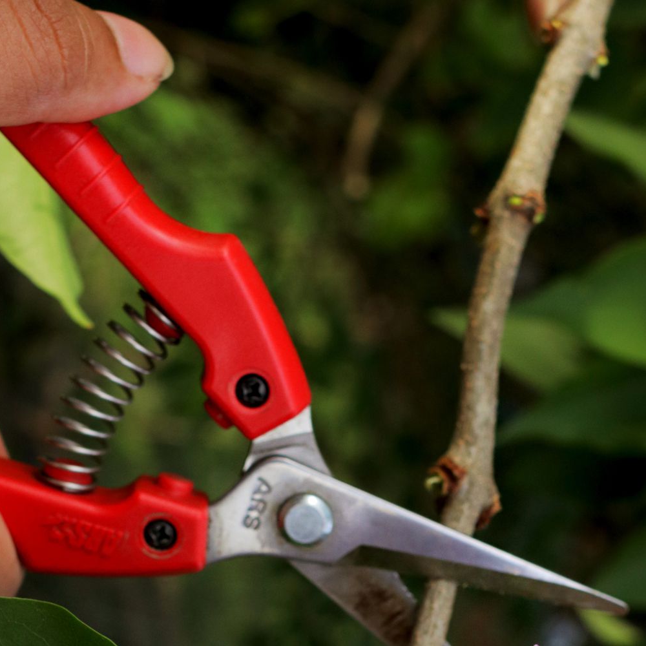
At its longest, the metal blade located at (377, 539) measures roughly 3 inches.
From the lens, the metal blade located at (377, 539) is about 10 inches away.
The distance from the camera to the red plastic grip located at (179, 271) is 10 inches.
